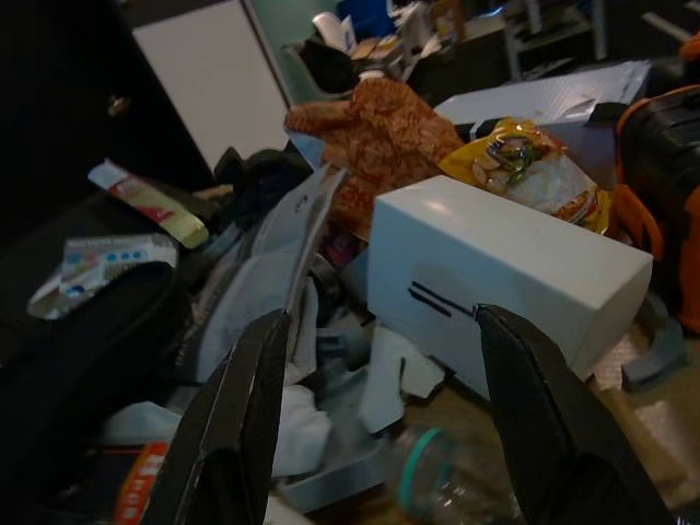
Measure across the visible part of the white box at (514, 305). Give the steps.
True span ≈ 10.1 cm
Endpoints: (369, 251), (615, 343)
Span in the image = √((615 − 369)² + (343 − 251)²) = 263 px
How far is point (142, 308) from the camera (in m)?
0.266
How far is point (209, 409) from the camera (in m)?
0.073
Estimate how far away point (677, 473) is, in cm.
14.8
